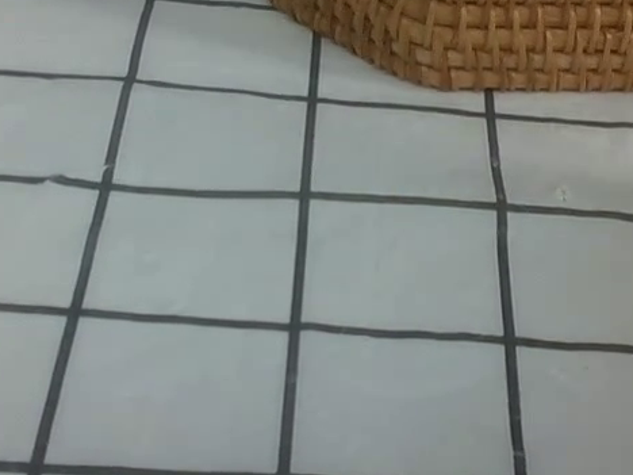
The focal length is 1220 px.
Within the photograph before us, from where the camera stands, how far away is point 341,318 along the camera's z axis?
0.892ft

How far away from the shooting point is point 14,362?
258 mm

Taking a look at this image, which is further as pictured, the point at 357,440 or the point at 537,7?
the point at 537,7

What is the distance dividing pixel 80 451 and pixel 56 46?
131 mm

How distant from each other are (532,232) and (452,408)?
0.058m

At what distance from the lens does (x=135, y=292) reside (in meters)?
0.273

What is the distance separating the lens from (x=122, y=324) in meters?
0.267

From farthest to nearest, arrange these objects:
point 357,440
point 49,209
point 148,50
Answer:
point 148,50 > point 49,209 > point 357,440

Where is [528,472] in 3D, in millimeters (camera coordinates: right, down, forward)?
(43, 48, 246)

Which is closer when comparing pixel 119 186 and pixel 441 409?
pixel 441 409

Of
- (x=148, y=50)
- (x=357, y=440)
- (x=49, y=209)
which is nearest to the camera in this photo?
(x=357, y=440)

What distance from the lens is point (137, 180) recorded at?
0.298 metres

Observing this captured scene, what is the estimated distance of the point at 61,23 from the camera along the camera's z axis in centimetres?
33.9

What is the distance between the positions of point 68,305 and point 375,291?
0.068 metres

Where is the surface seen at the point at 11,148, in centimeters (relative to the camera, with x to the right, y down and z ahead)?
(-7.5, -2.2, 30.3)

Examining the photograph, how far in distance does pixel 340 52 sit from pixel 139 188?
76 millimetres

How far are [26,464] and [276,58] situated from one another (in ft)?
0.459

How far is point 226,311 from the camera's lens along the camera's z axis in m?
0.271

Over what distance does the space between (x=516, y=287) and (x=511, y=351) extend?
0.019 metres

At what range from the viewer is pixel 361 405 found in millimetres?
256

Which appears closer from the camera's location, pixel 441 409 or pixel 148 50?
pixel 441 409

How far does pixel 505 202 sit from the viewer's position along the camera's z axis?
0.301 metres

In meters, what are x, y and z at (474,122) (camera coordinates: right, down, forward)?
(0.042, -0.030, 0.321)
